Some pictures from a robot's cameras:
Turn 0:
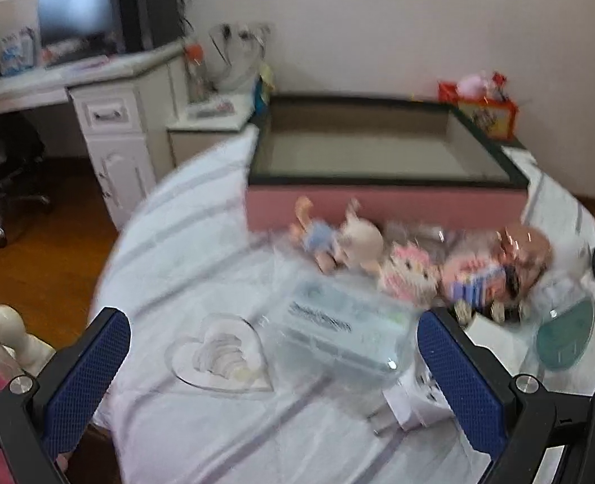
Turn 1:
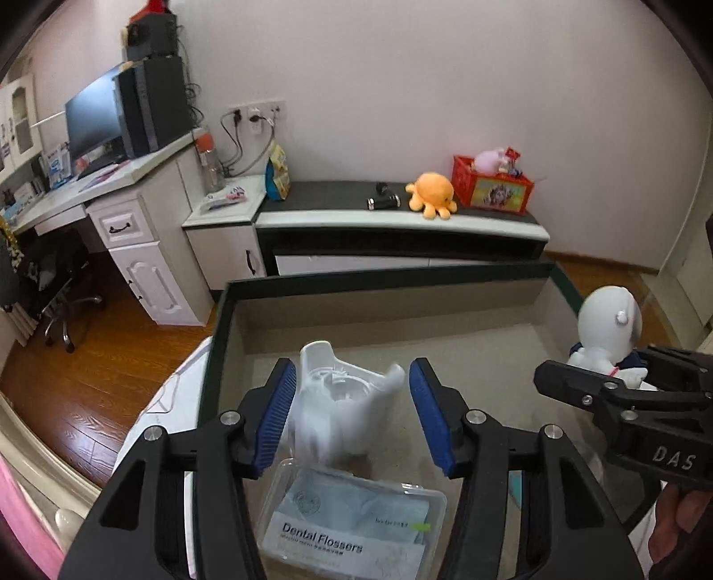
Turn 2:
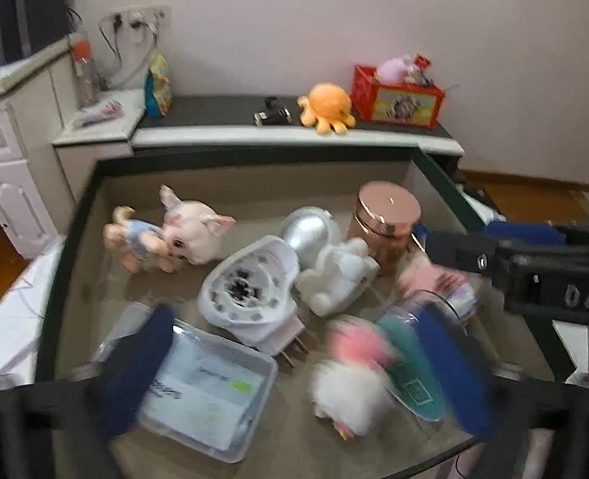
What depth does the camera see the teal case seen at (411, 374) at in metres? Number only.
0.150
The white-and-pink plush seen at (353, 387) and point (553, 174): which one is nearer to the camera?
white-and-pink plush seen at (353, 387)
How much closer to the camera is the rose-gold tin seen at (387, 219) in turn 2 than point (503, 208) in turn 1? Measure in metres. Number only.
0.807
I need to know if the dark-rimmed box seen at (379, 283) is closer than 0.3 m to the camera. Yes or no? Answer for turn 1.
yes
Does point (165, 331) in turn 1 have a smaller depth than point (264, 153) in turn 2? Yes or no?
no
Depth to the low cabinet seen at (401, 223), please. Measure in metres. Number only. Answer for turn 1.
0.904
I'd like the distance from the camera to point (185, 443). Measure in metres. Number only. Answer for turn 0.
0.173
